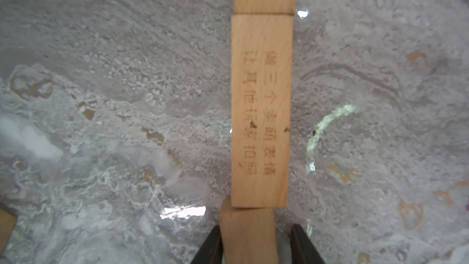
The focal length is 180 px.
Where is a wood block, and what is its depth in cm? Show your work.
Position in the image: (248, 254)
Edges: (223, 250), (277, 244)
Span in the image = √((277 − 223)² + (250 − 244)²) = 54 px
Real span ≈ 2.4 cm
Depth = focal length × real span / span in the image = 180 × 2.4 / 54 = 8.0 cm
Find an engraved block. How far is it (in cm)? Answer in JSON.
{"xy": [260, 113], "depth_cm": 7.6}
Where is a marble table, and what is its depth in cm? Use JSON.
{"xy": [107, 113], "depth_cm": 9.1}
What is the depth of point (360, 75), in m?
0.09
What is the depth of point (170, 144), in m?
0.09
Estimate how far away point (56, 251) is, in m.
0.10
